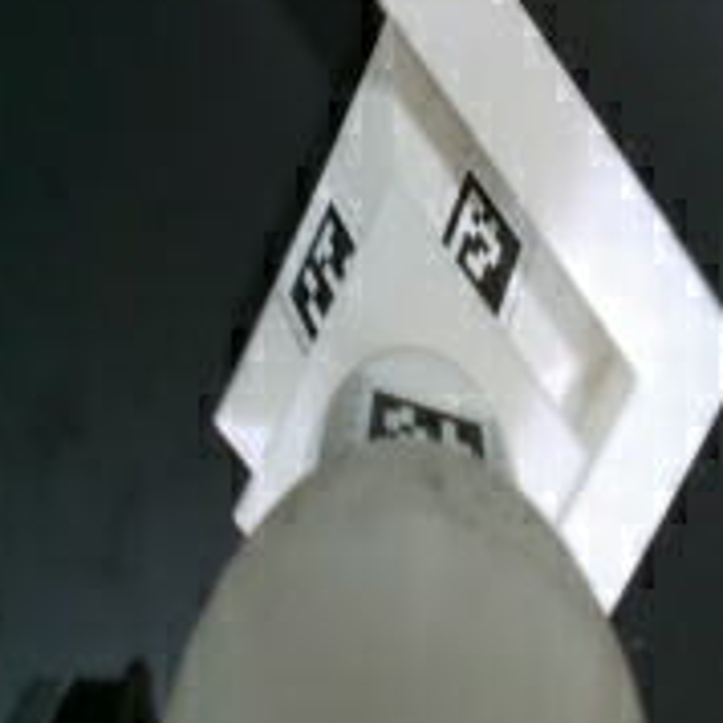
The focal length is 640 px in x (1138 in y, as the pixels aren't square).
Pixel <619, 347> — depth? Give it in centimeters. 16.6
Which object, pixel <456, 2> or pixel <156, 217>, has more distance to the camera? pixel <156, 217>
Checking: how far is pixel <192, 298> from pixel <156, 217>? Give it in centimeters. 1.7
Assess if pixel <148, 501> is at a larger distance from the camera than pixel <574, 473>. (yes/no) Yes
Determine whether pixel <290, 270> is positioned at a distance of less than 10 cm from the camera. (yes/no) No
If I'm looking through this camera, how far away is pixel <192, 298>? Give it in centimeters. 20.1
